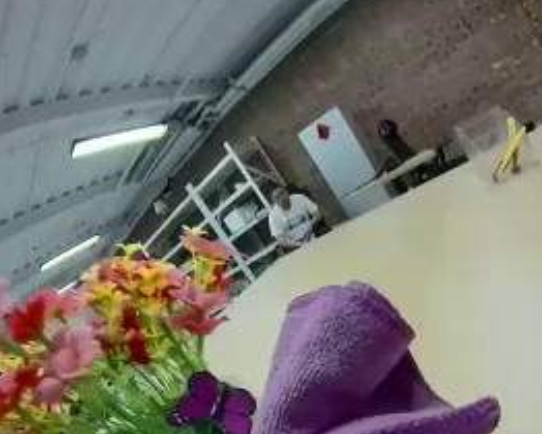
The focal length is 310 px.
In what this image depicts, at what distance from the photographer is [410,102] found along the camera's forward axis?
344.5 cm

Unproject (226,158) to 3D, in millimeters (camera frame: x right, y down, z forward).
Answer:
(-579, -781, 4236)

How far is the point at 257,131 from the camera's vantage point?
4594mm

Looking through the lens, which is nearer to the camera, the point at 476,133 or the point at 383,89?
the point at 476,133

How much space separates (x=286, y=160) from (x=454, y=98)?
2.237 m

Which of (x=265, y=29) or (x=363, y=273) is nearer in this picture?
(x=363, y=273)

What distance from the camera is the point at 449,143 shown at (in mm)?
3235

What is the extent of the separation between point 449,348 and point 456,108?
3.752m

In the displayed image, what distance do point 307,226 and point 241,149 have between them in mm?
1878

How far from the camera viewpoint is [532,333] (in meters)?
0.167

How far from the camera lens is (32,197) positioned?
3649 millimetres

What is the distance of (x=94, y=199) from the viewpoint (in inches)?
184.34

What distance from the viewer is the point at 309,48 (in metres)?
3.877

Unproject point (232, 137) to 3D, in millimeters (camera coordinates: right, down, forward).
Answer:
(-570, -1205, 4859)

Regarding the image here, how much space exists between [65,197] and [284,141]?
3235 millimetres

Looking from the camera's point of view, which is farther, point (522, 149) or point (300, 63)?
point (300, 63)

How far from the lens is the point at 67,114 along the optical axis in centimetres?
271.2
